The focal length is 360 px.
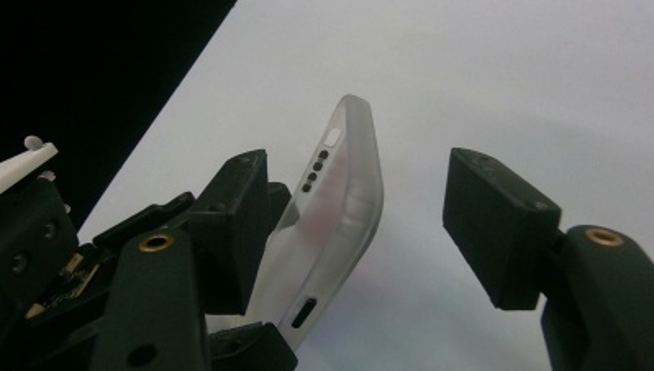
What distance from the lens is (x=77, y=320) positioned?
130 millimetres

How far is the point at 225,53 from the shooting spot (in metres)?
0.420

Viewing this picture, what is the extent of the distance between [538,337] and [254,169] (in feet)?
0.486

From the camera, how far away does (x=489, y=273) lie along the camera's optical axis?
8.7 centimetres

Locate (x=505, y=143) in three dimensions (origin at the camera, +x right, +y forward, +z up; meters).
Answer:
(0.102, 0.201, 0.024)

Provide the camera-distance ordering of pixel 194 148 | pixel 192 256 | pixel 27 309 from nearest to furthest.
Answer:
pixel 192 256 < pixel 27 309 < pixel 194 148

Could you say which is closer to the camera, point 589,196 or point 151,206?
point 589,196

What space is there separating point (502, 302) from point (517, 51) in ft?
0.634

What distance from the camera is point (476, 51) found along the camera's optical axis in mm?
237

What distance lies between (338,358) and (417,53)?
21.5cm

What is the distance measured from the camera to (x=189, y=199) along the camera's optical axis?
197 millimetres

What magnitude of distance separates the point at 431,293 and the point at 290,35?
289 mm

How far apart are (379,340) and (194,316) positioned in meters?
0.161

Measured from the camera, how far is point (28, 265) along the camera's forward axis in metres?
0.140

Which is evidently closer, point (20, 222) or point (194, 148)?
point (20, 222)

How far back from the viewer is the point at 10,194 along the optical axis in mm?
150

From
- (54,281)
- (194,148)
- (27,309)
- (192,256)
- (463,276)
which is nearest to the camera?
(192,256)

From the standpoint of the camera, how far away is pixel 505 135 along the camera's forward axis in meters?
0.203

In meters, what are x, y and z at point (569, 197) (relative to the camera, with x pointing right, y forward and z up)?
(0.120, 0.173, -0.006)

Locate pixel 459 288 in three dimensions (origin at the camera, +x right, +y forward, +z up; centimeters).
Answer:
(6.9, 18.3, -5.3)

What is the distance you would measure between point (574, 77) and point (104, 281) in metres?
0.261

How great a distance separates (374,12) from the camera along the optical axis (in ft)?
1.013
